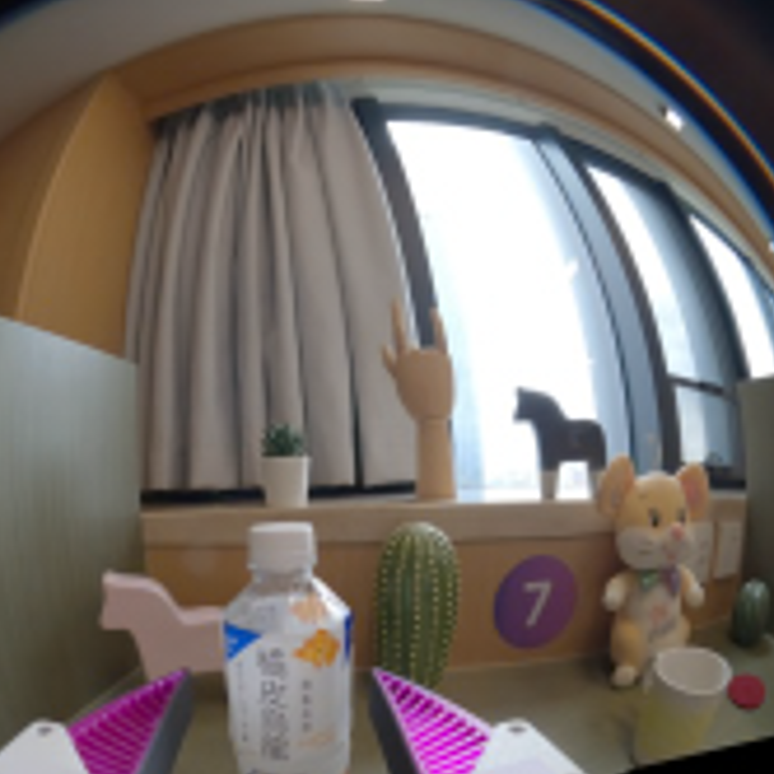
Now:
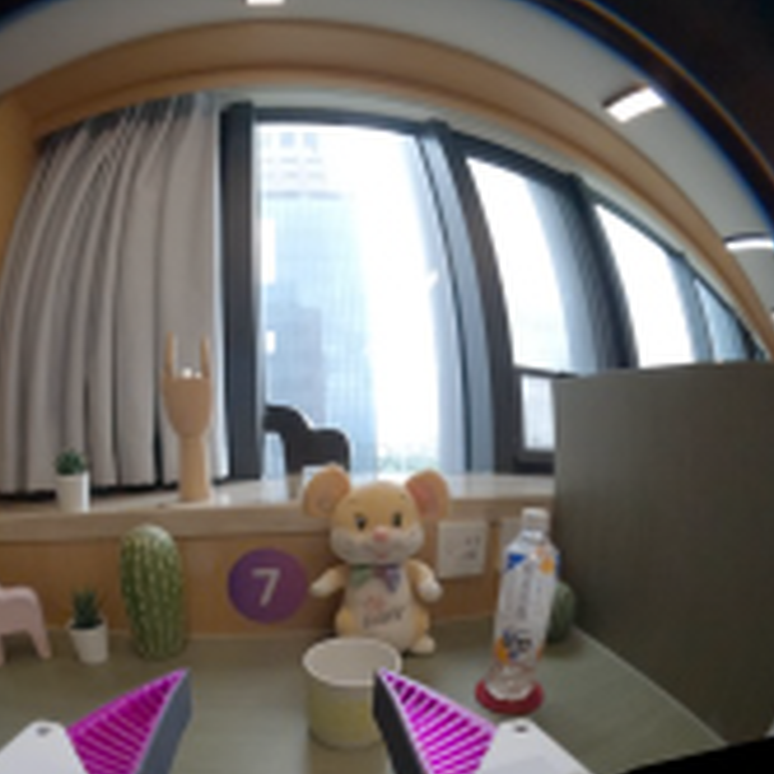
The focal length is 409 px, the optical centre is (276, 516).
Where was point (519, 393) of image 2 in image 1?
[675, 405]
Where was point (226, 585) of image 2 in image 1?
[492, 601]
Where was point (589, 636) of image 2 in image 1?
[771, 637]
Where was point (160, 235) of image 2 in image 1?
[331, 213]
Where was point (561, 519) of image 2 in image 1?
[754, 523]
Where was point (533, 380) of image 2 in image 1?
[684, 390]
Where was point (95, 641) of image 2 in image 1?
hidden
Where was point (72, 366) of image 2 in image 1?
[246, 344]
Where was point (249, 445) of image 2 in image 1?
hidden
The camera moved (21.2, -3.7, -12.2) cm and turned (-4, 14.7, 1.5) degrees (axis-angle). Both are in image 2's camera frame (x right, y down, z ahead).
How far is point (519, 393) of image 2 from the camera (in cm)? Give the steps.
Same point in image 1: (675, 405)
Lens distortion: too large to triangulate
Depth ≈ 104.4 cm
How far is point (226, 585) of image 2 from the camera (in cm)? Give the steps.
Same point in image 1: (492, 601)
Lens distortion: too large to triangulate
Depth ≈ 60.0 cm
